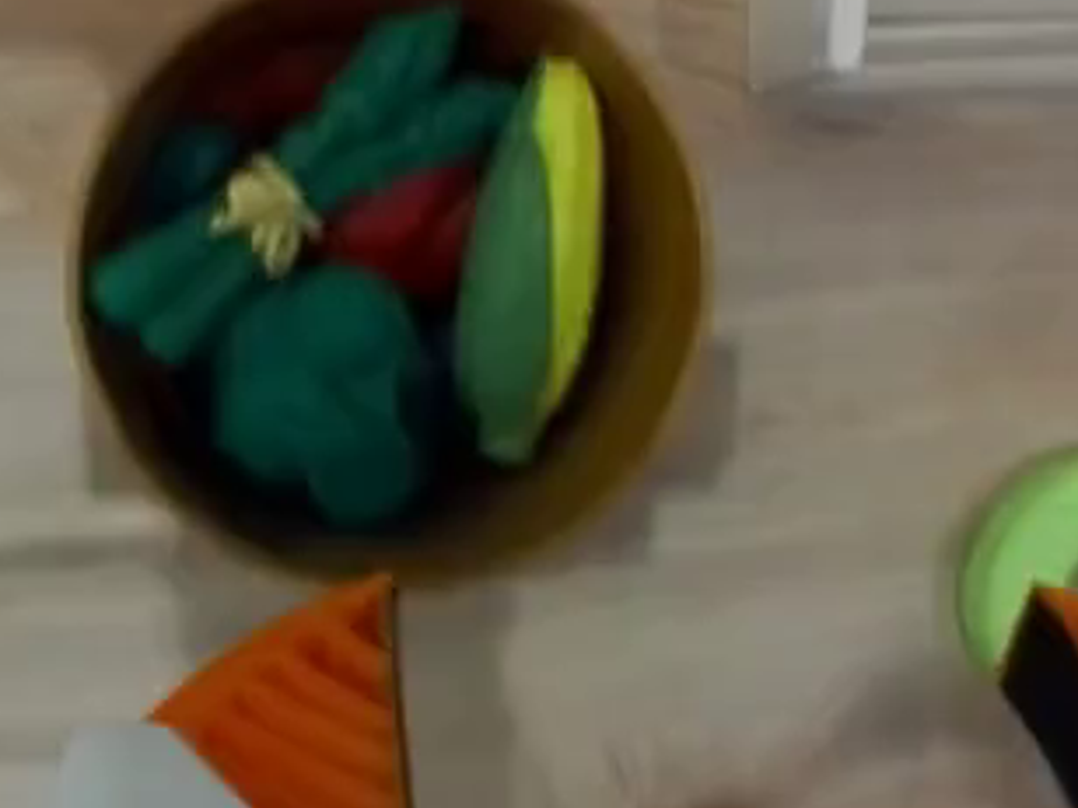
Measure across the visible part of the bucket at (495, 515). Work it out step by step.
Actual span ≈ 13.5 cm
Edge pixels: (110, 419), (667, 124)
Span in pixels = sqrt((667 - 110)^2 + (419 - 124)^2) = 630 px
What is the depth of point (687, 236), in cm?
28.3
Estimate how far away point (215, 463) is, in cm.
31.2
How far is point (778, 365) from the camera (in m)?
0.393
